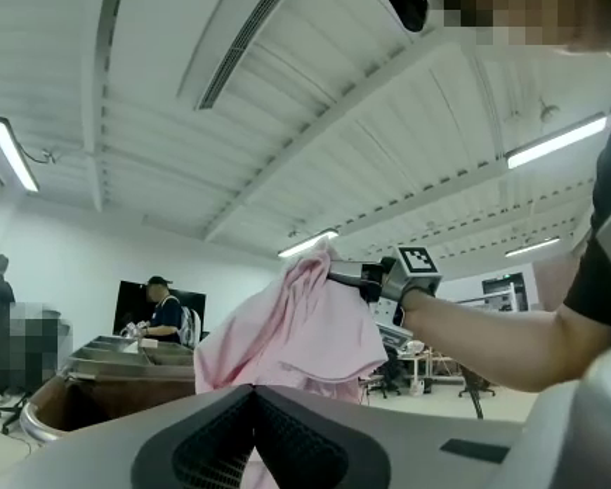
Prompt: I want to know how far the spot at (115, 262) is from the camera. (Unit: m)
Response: 2.32m

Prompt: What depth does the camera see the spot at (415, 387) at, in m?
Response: 3.36m

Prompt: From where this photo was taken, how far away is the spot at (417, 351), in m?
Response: 3.98m

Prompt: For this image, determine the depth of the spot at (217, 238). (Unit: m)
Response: 3.73m

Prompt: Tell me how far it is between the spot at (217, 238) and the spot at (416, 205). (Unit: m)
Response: 3.29m

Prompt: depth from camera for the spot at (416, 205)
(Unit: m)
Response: 2.91m

